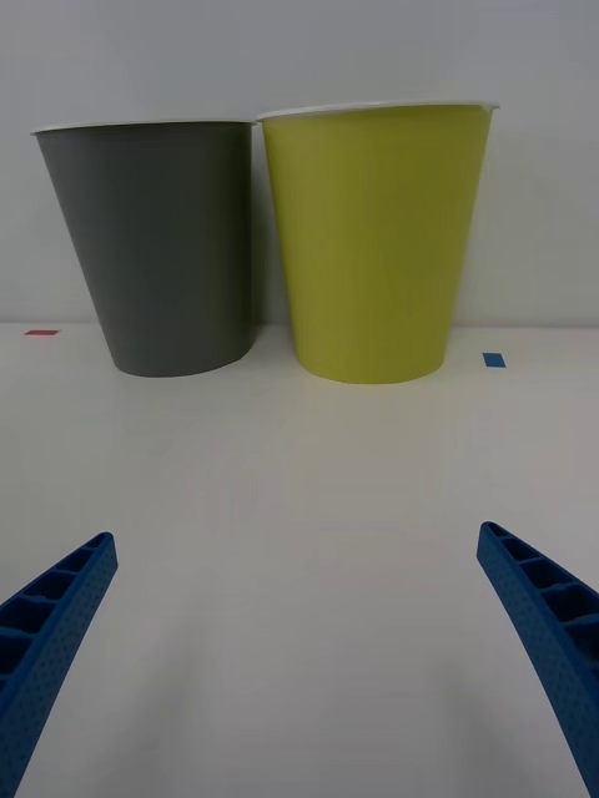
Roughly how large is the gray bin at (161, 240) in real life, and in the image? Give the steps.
True size ≈ 22.8 cm
Opposite edges: (142, 124), (147, 376)
Size in pixels = sqrt((147 - 142)^2 + (376 - 124)^2) = 252 px
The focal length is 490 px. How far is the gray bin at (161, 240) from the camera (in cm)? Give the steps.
Depth = focal length * true size / size in pixels = 490 * 22.8 / 252 = 44.3 cm
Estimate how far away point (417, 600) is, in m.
0.243
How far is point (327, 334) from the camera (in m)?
0.454
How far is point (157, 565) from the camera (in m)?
0.271
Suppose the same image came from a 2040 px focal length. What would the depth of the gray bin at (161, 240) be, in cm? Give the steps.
Depth = focal length * true size / size in pixels = 2040 * 22.8 / 252 = 184.6 cm
